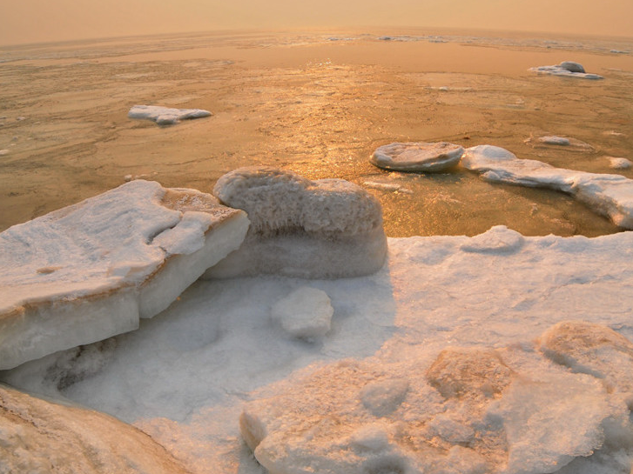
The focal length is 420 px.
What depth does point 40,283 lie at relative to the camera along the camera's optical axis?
2046 mm

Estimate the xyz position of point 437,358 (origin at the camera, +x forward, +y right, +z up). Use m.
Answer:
(1.84, 0.54, -0.54)

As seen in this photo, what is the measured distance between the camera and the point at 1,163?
5.44 meters

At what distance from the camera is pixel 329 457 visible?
138 cm

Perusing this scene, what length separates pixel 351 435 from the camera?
1.47 metres

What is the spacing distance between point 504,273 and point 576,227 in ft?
4.36

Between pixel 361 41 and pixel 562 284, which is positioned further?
pixel 361 41

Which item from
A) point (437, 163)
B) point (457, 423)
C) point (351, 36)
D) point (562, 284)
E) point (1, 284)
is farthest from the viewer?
point (351, 36)

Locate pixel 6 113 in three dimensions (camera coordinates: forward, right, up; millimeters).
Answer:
(8466, -5847, 2357)

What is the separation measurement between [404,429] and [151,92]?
33.2 feet

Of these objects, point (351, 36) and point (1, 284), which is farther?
point (351, 36)

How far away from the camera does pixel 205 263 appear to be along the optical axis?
2405 mm

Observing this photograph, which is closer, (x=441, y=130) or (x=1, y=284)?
(x=1, y=284)

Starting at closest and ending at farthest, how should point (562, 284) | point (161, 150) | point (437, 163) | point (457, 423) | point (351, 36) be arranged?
point (457, 423) < point (562, 284) < point (437, 163) < point (161, 150) < point (351, 36)

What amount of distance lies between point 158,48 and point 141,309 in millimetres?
29589

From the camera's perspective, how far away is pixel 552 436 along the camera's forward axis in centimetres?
136

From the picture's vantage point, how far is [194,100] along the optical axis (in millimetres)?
8735

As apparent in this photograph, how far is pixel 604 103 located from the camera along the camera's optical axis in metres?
8.03

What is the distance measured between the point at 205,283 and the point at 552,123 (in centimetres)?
624

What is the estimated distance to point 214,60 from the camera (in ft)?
55.9

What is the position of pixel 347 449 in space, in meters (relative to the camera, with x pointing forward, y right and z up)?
(1.42, 0.11, -0.71)

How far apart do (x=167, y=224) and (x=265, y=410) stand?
1.25 metres

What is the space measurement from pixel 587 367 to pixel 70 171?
5.34m
